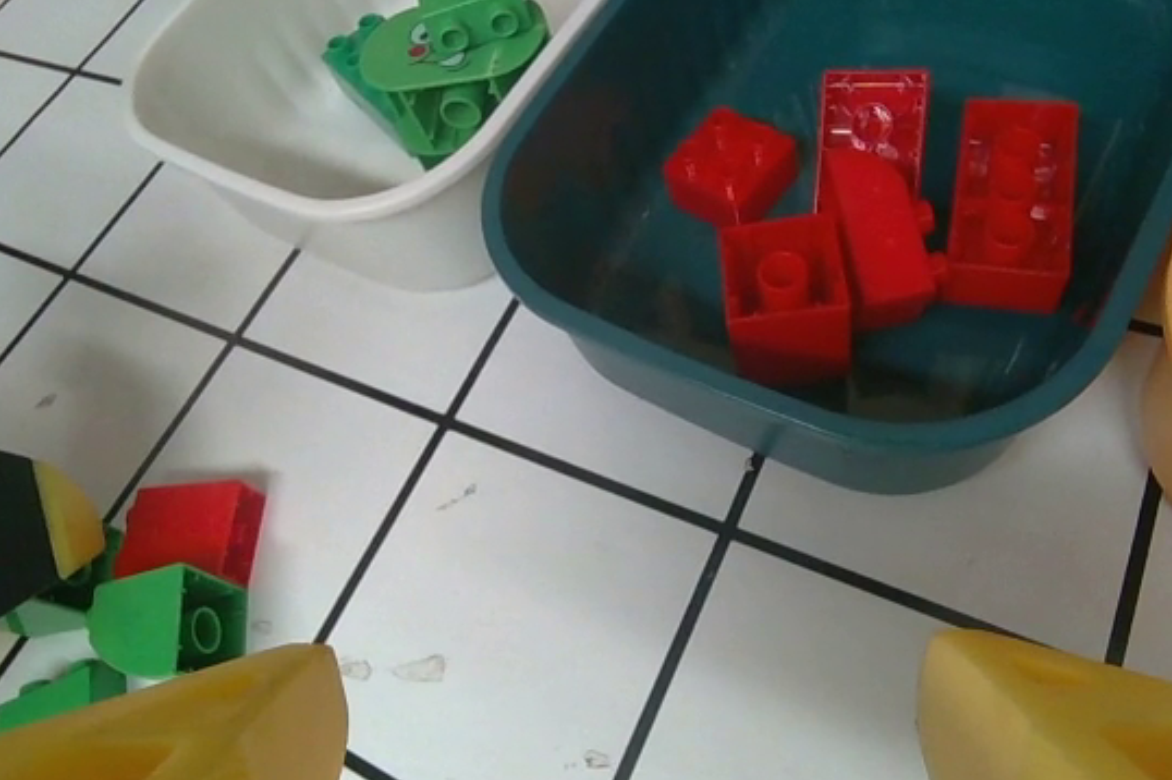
If the small green lego seen at (x=168, y=622) and the red lego seen at (x=730, y=171) swapped places, on which side of the small green lego seen at (x=168, y=622) would the red lego seen at (x=730, y=171) then be in the image, left or right?
left
Which way should the small green lego seen at (x=168, y=622) slide to get farther from the centre of the photo, left or right?
left
Suppose the photo is turned upside down. Does the small green lego seen at (x=168, y=622) end up nearer the bottom than the red lego seen at (x=730, y=171)?
no
